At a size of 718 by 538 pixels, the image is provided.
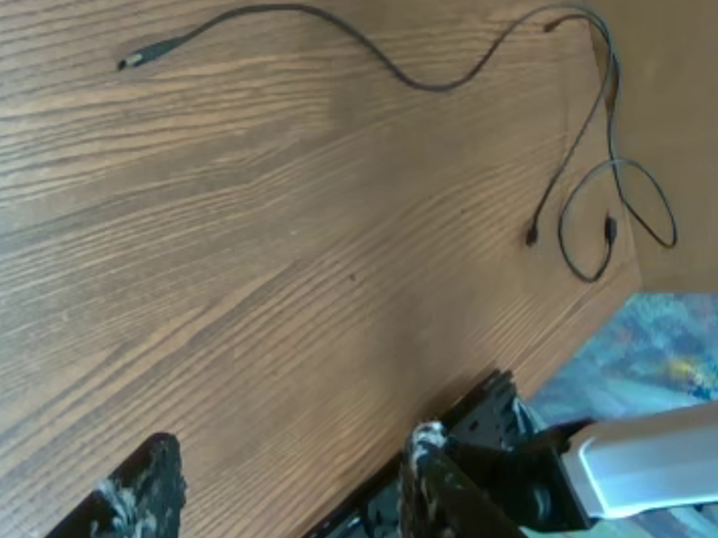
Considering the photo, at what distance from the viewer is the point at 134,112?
43.0 centimetres

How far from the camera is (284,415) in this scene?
51.5 cm

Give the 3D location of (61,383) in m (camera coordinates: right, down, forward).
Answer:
(-0.182, 0.070, 0.392)

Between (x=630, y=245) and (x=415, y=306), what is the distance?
48.7 cm

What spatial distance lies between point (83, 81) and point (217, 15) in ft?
0.411

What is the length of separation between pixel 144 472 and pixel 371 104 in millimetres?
551

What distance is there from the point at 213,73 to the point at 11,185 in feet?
0.567

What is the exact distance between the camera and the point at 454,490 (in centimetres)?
7.8

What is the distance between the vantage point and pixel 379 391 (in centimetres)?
59.4

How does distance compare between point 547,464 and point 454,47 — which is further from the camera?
point 454,47

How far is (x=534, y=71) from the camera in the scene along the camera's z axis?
0.809m

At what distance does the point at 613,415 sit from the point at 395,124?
0.753 m

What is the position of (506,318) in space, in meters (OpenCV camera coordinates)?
(0.160, 0.054, 0.743)

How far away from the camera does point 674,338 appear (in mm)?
1027

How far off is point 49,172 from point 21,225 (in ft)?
0.122

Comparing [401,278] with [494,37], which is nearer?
[401,278]

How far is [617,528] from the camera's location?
121.7cm

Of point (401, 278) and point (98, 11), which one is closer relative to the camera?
point (98, 11)

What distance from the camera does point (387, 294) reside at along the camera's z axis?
60.5 centimetres

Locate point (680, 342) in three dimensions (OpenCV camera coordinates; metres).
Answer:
(0.476, 0.108, 1.026)

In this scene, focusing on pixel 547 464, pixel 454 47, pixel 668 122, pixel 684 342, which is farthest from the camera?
pixel 684 342

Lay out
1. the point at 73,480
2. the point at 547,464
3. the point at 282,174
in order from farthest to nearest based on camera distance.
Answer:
the point at 282,174 → the point at 547,464 → the point at 73,480

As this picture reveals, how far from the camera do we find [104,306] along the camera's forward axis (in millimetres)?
412
